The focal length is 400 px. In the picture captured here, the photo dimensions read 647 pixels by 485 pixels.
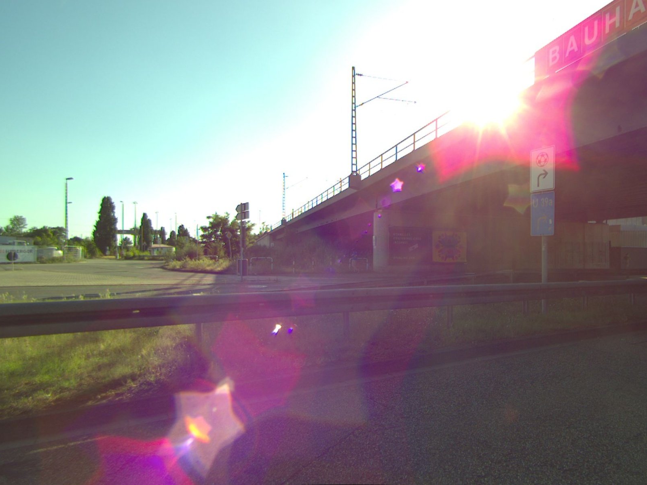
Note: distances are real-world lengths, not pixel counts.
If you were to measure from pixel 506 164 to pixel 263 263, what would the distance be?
17.6 meters

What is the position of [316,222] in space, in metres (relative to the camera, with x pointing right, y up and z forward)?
(-0.81, 2.62, 53.87)

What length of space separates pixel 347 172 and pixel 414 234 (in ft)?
23.2

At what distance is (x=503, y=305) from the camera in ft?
29.9

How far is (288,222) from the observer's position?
71871 mm

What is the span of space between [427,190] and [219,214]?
37.0 meters

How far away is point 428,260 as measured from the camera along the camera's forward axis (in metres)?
31.7

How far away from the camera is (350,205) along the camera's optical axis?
1553 inches

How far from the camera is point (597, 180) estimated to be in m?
19.9

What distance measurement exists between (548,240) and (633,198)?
10817mm

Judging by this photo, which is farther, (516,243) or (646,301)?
(516,243)

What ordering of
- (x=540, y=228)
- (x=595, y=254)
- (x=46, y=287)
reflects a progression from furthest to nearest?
(x=595, y=254) → (x=540, y=228) → (x=46, y=287)

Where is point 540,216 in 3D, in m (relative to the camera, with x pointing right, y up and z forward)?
(20.76, 2.41, 36.82)

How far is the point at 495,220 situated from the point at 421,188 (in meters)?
13.5

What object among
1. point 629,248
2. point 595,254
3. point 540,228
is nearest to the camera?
point 540,228

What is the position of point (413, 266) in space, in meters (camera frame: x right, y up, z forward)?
(7.19, -1.82, 31.30)

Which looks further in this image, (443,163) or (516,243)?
(516,243)

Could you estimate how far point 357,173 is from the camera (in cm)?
2996

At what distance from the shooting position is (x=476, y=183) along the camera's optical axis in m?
22.0

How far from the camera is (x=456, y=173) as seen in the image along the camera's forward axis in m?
20.7

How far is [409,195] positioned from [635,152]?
13.4m

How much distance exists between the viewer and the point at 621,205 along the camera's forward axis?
30.6m

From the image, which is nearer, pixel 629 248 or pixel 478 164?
pixel 478 164
